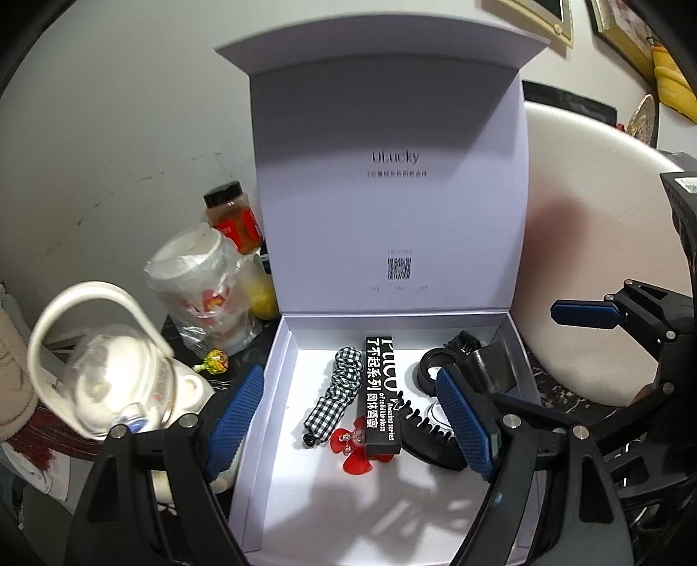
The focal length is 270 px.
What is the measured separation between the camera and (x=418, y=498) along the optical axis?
164mm

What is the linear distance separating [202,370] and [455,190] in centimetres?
32.5

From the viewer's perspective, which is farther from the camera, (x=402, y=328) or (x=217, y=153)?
(x=217, y=153)

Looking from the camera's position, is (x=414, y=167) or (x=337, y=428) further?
(x=337, y=428)

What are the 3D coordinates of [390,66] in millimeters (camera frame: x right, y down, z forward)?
(32, -170, 143)

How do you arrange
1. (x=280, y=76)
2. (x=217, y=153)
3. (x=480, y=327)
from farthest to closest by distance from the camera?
(x=217, y=153), (x=480, y=327), (x=280, y=76)

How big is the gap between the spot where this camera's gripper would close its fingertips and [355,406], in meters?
0.13

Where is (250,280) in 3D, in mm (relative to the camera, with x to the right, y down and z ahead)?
(-97, -14, 257)

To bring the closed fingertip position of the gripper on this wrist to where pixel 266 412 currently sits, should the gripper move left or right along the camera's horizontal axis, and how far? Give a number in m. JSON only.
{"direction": "left", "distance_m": 0.066}

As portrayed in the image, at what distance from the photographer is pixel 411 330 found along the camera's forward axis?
25.1cm

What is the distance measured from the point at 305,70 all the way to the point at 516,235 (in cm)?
21.8

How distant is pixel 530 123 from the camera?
0.17 metres

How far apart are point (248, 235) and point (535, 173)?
37.4 cm

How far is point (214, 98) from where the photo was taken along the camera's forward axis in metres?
0.27

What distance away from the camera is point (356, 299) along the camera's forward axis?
23.6 cm

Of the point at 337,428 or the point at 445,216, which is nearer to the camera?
the point at 445,216

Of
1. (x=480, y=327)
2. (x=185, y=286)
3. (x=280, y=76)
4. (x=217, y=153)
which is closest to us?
(x=280, y=76)

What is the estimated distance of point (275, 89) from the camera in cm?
15.9

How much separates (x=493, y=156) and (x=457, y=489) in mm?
268

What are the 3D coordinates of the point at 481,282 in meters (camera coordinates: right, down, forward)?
(0.119, -0.011, 0.215)

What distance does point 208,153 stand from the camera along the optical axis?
32.2 cm

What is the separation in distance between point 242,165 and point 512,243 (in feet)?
1.20

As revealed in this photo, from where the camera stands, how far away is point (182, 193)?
13.78 inches

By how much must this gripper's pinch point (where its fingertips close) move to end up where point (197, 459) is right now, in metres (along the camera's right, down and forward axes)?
(-0.042, 0.012, -0.074)

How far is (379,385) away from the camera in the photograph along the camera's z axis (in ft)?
0.67

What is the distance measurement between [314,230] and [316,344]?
0.405 feet

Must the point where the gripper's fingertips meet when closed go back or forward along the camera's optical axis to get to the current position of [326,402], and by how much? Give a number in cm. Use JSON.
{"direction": "forward", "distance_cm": 7.3}
